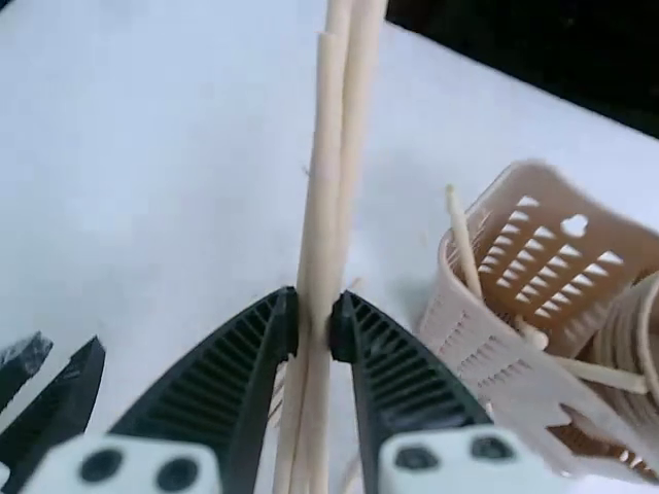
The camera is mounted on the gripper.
depth of the surface at (241, 129)
I need it in m. Reply in plain English.
0.432 metres, roughly.

From the camera, how far is the surface at (248, 216)? I need it in m. Reply in plain English.
Approximately 0.397 metres.

Is the surface at (454, 344) further away from the camera than the surface at (96, 258)? Yes or no?
No.

Work out which of the surface at (295, 145) and the surface at (207, 395) is closer to the camera. Reply in plain English.
The closer one is the surface at (207, 395).

What's the depth to the surface at (83, 30)? I need it in m. Reply in plain English.
Approximately 0.496 metres.

What's the length of the vector from the surface at (241, 129) to the surface at (295, 145)? I need it in m. Reply in plain English.
Estimated: 0.055 metres.

